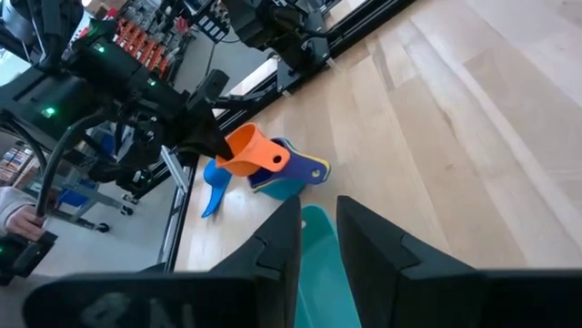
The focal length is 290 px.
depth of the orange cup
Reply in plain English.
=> The distance between the lens and the orange cup is 14.7 in.
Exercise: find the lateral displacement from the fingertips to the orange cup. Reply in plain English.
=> The lateral move that lines the hand up with the orange cup is 2.1 in left.
